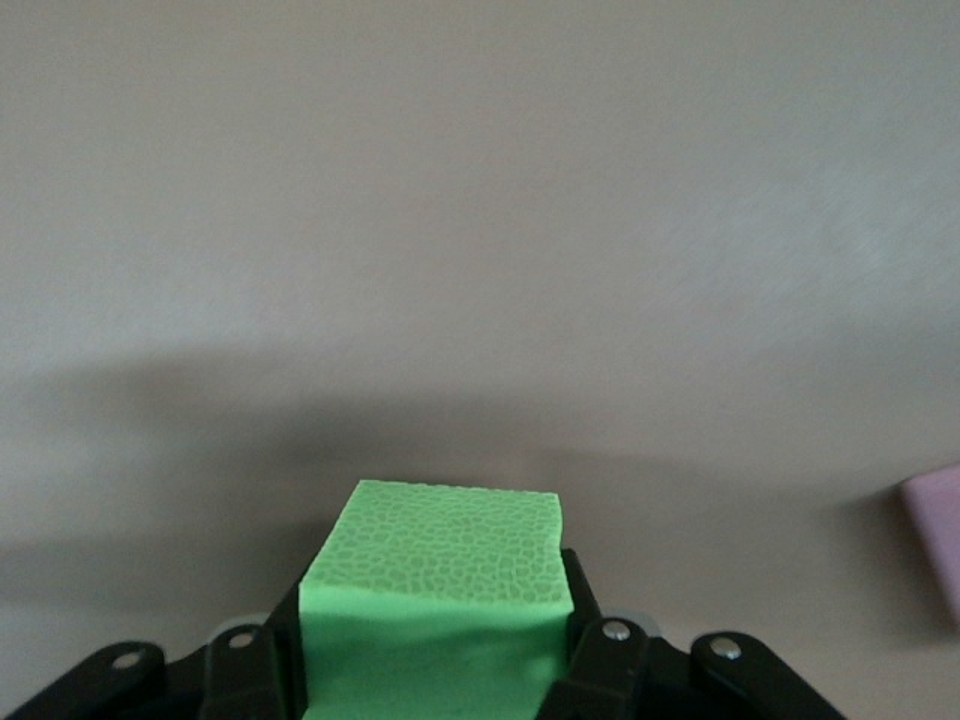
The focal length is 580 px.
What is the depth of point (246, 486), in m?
0.279
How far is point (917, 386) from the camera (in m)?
0.228
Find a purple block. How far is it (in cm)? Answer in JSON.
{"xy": [932, 494], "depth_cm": 22.6}
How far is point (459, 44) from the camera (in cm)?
25.3
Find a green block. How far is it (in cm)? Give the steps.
Pixel: (435, 593)
Endpoints: (300, 600), (570, 600)
Apparent size = 570 - 300 = 270 px
Real size ≈ 5.8 cm
Depth = focal length · real size / apparent size = 580 · 5.8 / 270 = 12.5 cm
